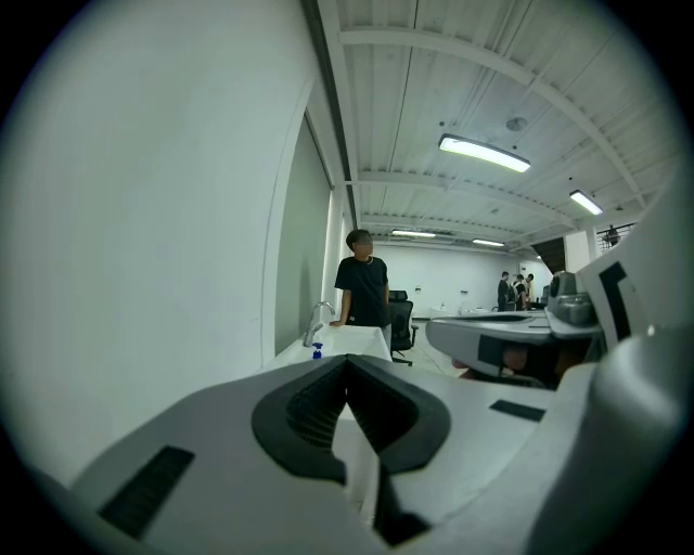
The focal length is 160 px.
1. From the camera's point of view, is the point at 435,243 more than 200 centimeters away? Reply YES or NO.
YES
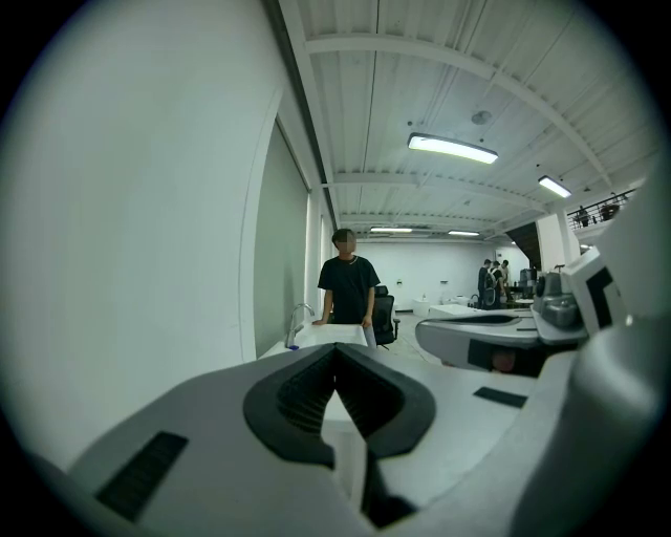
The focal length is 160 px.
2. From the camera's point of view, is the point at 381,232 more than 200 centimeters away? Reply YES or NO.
YES
